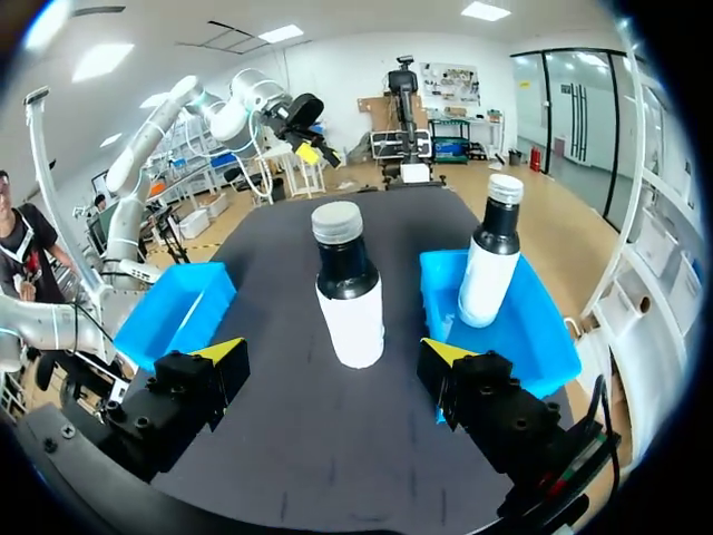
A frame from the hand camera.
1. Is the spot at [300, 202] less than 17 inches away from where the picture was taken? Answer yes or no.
No
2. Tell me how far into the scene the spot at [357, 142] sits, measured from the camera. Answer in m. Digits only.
3.854
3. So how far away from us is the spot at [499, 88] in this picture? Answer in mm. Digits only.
2836
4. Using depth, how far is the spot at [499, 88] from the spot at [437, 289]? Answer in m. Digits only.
5.062
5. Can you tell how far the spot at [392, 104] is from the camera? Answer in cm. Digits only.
312.3
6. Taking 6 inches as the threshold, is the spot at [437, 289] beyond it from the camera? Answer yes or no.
Yes
